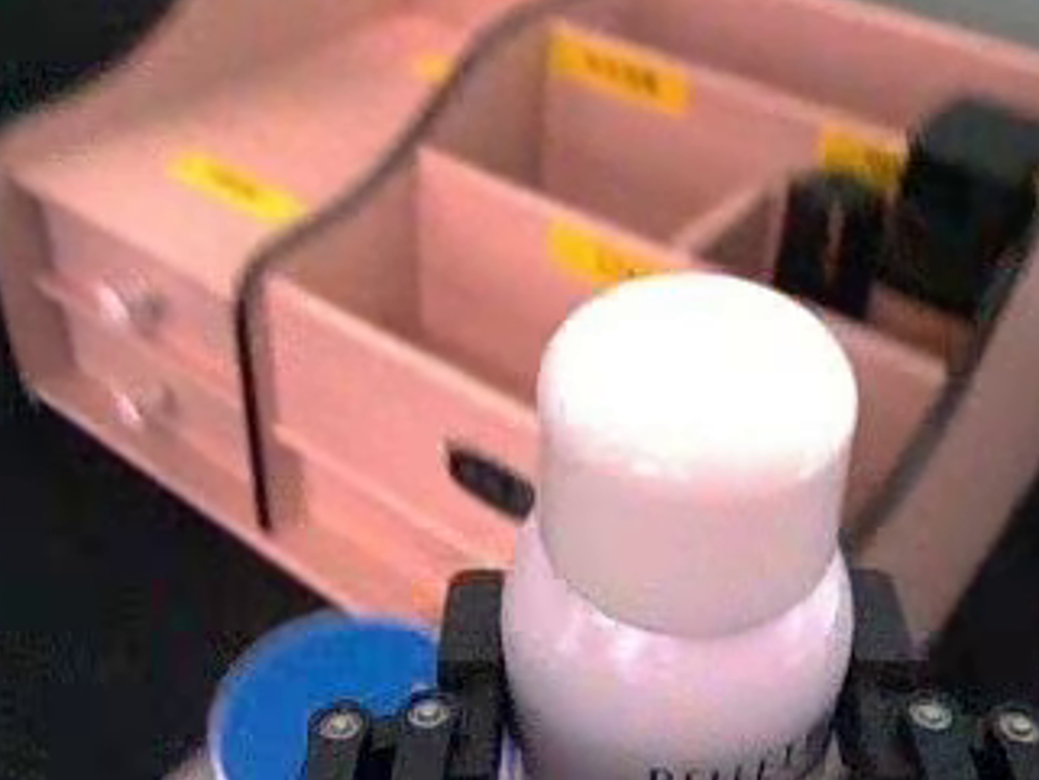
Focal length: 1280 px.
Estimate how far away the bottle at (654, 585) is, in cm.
14.3
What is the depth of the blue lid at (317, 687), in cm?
26.1
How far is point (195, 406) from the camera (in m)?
0.376
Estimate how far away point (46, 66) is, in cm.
63.0
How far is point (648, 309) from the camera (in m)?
0.135
